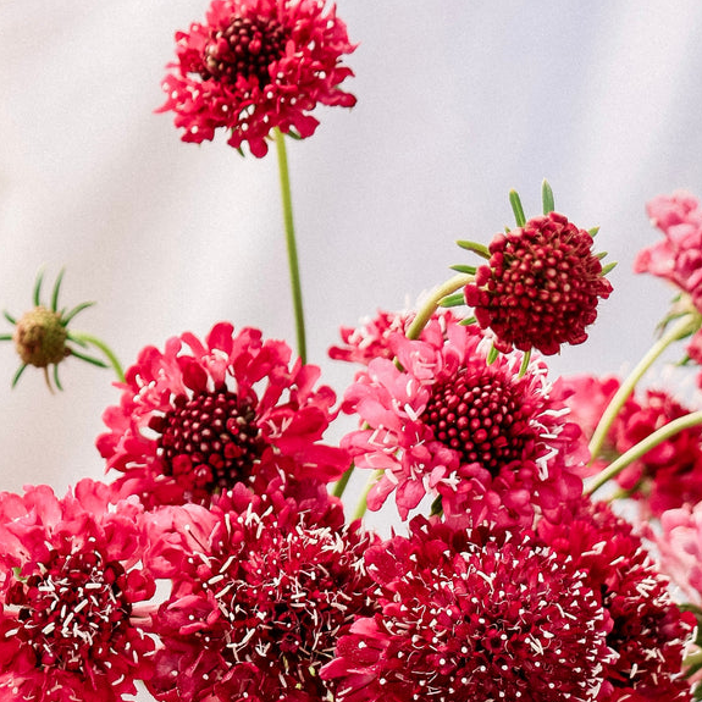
the bouquet of red flowers at (325, 700) to the green stem at (291, 246) dist: 9.6cm
camera range to the green stem at (291, 246): 46.9cm
the bouquet of red flowers at (325, 700) depth: 43.4cm
distance from camera to the point at (349, 654): 42.1cm
the point at (498, 560) z distance from camera: 42.3cm
the point at (507, 537) depth from viewpoint: 43.1cm
the point at (379, 612) depth: 42.5cm
